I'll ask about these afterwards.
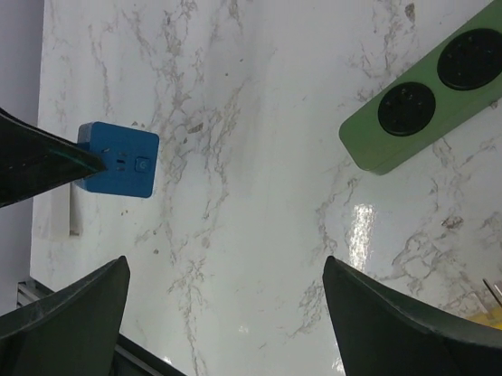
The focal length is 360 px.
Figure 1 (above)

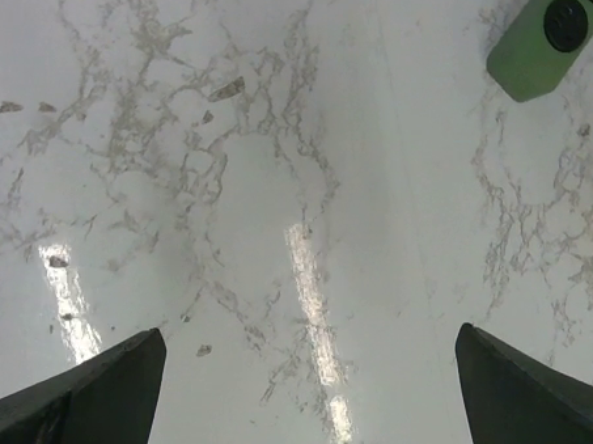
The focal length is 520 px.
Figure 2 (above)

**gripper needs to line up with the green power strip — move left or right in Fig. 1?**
right

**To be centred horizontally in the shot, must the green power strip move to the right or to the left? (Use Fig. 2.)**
left

